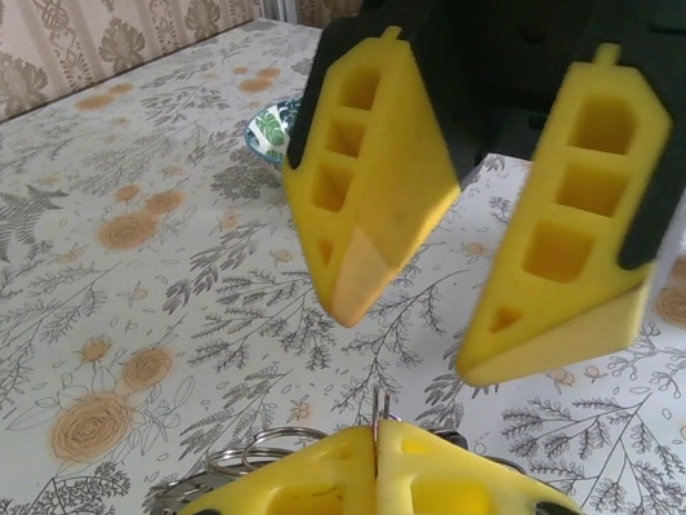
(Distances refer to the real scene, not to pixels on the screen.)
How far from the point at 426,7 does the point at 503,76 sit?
0.100ft

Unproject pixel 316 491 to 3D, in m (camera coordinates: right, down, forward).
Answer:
(-0.004, 0.034, 0.072)

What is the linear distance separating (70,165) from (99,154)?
2.9 cm

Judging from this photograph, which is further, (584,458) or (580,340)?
(584,458)

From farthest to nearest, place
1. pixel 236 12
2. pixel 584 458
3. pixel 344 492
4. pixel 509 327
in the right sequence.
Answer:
pixel 236 12
pixel 584 458
pixel 509 327
pixel 344 492

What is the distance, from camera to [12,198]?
1.449 feet

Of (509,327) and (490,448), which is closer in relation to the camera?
(509,327)

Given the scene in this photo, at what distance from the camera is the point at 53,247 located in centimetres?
38.8

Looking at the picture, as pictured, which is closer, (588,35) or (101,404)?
(588,35)

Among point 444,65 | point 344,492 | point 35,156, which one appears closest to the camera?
point 344,492

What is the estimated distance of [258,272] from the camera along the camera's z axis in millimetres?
355

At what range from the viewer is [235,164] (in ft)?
1.542

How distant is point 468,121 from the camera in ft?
0.466

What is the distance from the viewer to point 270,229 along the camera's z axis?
394mm

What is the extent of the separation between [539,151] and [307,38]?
711 millimetres

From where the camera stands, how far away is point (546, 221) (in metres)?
0.088

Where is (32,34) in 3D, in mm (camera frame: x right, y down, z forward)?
(-338, -243, 564)

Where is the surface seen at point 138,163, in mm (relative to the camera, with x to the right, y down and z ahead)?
(-190, -88, 478)

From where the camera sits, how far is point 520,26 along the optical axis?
4.57 inches

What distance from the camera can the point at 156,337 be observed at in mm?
315

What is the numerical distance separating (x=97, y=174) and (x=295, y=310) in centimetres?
26.0

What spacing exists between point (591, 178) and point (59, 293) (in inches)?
13.99

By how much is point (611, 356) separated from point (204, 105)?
0.479 meters
